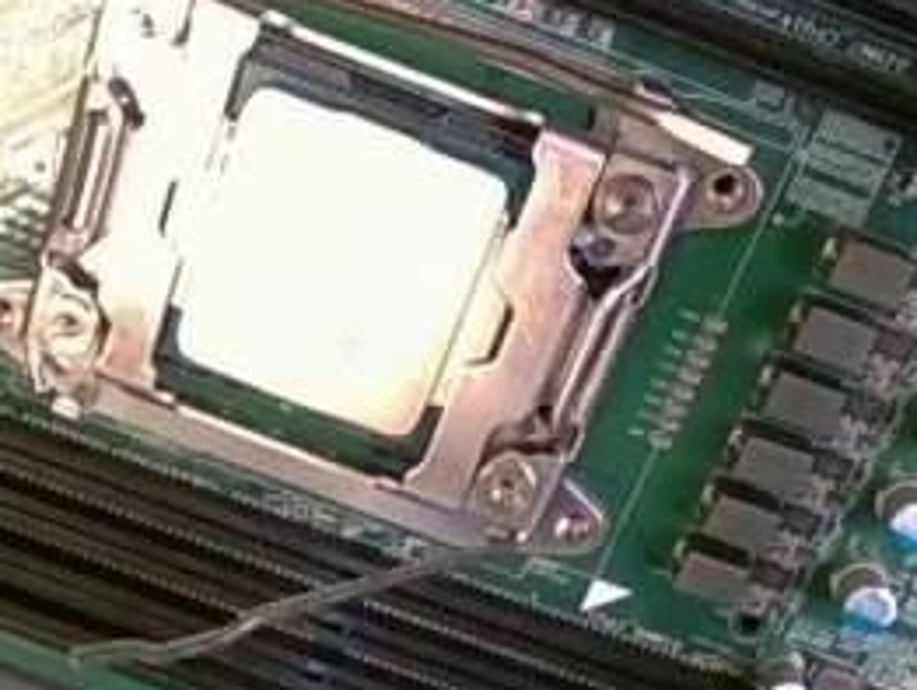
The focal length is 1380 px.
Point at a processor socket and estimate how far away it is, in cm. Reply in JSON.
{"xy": [337, 274], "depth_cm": 19.5}
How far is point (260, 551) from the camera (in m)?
0.221
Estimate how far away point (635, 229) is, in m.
0.188
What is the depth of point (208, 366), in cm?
20.3
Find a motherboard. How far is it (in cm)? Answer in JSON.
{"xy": [782, 145], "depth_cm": 18.7}
